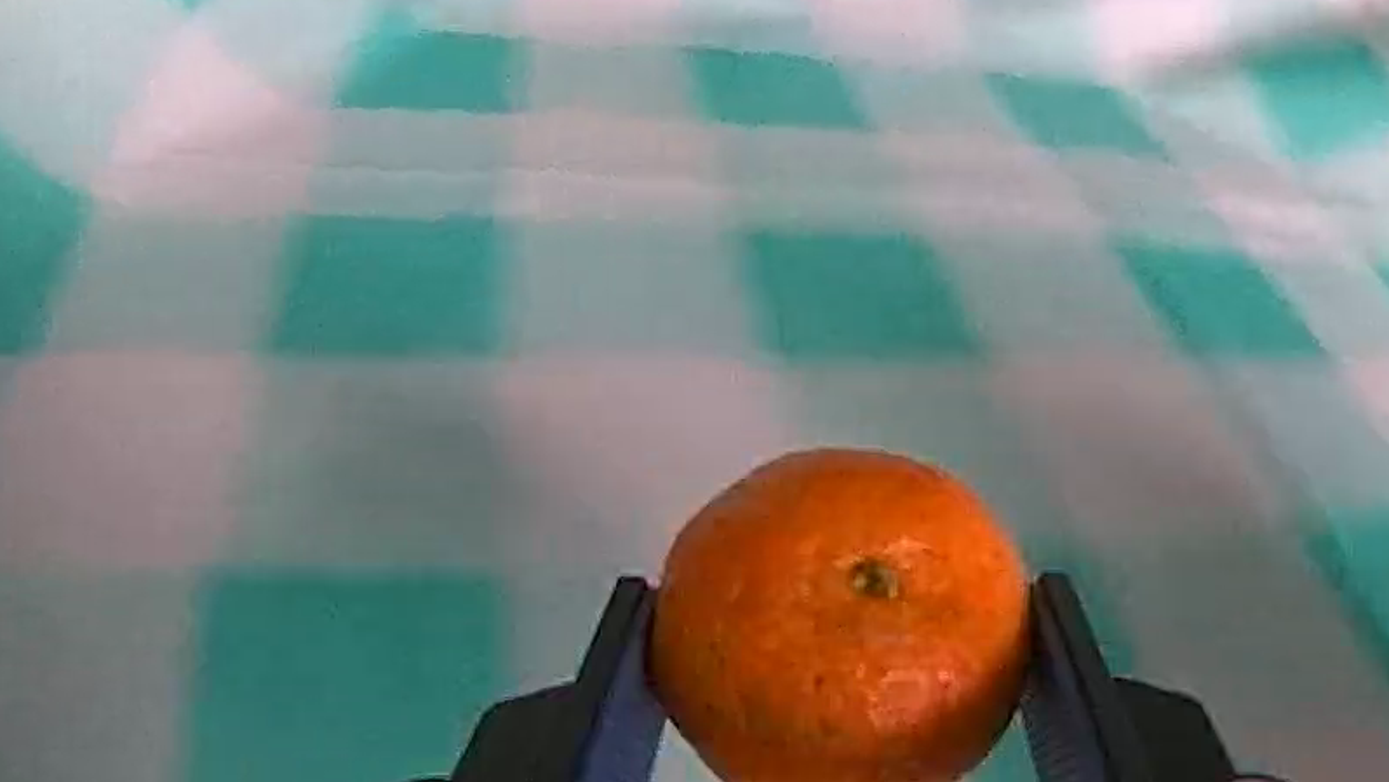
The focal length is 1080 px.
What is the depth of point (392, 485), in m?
0.189
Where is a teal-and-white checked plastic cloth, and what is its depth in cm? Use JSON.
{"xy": [171, 143], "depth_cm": 24.5}
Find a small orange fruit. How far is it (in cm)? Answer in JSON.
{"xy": [838, 624], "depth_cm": 9.8}
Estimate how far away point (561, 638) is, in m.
0.172
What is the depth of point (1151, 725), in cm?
8.8
